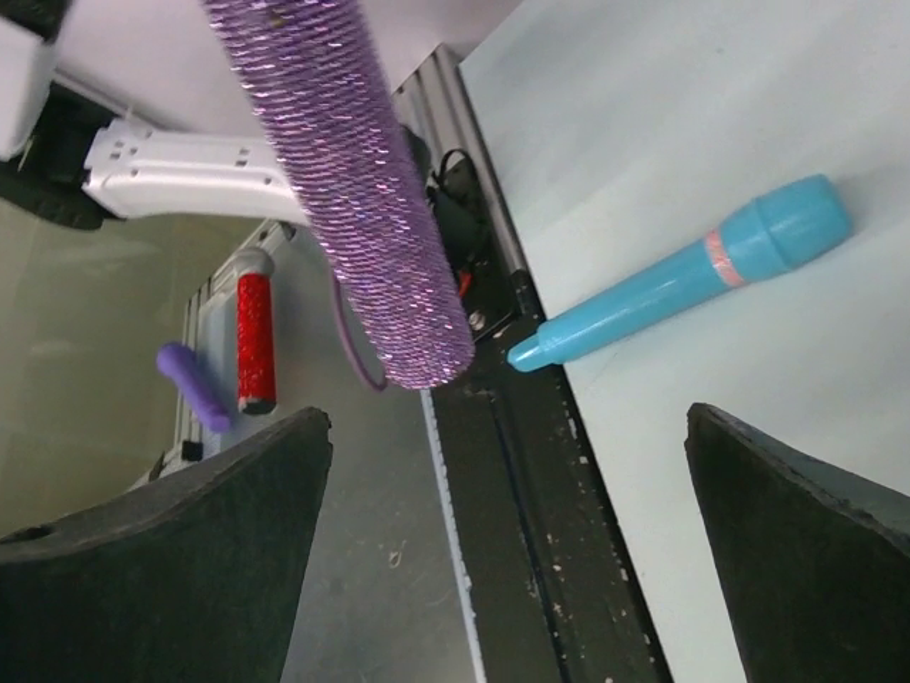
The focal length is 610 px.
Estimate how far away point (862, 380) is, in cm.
31.4
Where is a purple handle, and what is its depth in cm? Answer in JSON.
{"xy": [179, 369], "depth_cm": 79.5}
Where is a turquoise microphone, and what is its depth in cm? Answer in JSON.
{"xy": [791, 224], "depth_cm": 32.4}
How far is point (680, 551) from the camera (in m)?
0.346
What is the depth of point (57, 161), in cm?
46.2
